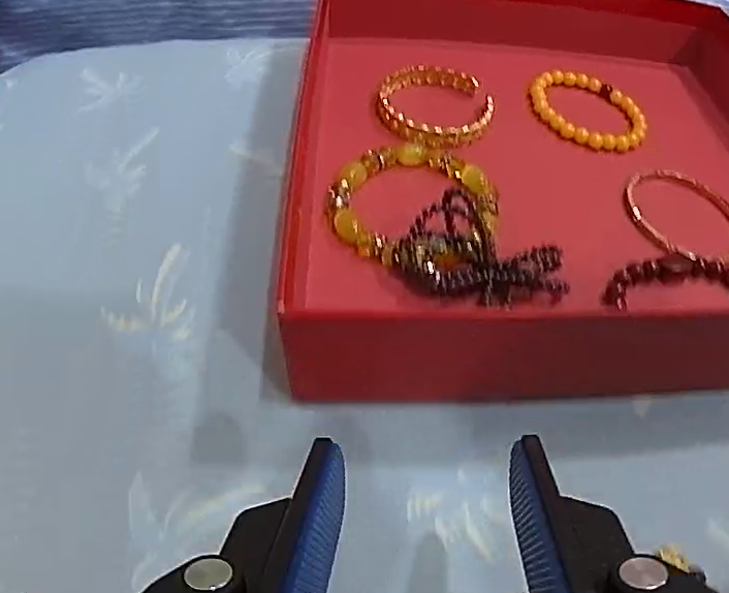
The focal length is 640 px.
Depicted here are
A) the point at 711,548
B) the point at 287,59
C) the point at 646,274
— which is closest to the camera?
the point at 711,548

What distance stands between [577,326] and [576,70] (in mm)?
230

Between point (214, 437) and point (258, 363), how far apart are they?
31 millimetres

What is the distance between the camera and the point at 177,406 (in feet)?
0.649

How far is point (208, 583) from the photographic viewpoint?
0.077 metres

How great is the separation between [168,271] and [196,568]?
170mm

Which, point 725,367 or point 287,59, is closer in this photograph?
point 725,367

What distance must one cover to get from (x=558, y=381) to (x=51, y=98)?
299 mm

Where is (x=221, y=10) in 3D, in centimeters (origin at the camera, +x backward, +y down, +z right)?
(-37.5, -18.3, -9.5)

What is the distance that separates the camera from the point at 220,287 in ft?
0.752

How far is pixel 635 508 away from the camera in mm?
176

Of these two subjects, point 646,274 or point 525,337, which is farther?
point 646,274

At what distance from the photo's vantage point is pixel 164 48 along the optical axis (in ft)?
1.135

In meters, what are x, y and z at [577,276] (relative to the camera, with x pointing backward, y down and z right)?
(-0.237, -0.008, 0.082)

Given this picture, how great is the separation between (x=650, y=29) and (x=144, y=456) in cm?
35.4

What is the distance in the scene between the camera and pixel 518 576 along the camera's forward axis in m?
0.165

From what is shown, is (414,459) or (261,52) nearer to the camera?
(414,459)

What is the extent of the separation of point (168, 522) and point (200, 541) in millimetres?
12

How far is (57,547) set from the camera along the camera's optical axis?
165mm

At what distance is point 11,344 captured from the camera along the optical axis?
0.687 ft

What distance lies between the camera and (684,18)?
0.326 m

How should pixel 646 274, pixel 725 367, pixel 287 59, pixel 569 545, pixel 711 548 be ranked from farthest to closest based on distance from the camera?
pixel 287 59, pixel 646 274, pixel 725 367, pixel 711 548, pixel 569 545

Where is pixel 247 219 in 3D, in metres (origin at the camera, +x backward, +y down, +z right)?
(-0.252, -0.031, -0.047)
